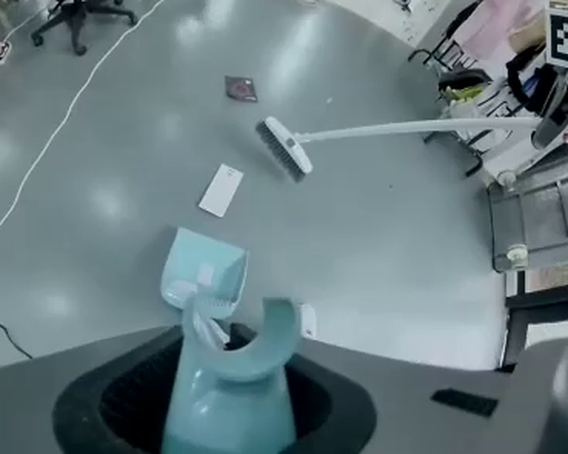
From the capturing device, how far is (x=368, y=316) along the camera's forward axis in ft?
3.11

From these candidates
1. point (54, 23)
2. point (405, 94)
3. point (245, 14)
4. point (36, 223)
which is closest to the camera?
point (36, 223)

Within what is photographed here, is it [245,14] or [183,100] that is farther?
[245,14]

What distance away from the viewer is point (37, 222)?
1.776 ft

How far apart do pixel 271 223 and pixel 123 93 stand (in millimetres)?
909

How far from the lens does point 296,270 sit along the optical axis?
0.88 m

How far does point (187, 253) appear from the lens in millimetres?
693

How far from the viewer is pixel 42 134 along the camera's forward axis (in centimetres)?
60.5

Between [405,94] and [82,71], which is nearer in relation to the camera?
[82,71]

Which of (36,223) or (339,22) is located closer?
(36,223)

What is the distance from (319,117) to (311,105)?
84 mm

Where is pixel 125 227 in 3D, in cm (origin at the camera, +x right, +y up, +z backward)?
(-54.2, -0.5, -67.7)

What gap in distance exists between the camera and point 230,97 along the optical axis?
0.99 metres

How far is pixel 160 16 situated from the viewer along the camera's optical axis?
3.360ft

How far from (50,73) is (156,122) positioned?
0.78 meters

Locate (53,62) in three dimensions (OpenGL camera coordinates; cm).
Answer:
(-119.7, 93.9, -68.1)

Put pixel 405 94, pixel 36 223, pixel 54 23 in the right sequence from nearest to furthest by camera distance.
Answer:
pixel 36 223 < pixel 54 23 < pixel 405 94

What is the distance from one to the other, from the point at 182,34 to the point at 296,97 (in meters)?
0.79

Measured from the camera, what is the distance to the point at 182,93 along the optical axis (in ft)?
2.98

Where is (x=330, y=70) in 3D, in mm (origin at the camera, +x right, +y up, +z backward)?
(337, 964, -1327)

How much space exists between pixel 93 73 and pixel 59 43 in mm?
480

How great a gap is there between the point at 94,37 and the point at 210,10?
810 mm

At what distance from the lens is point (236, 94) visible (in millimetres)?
1007
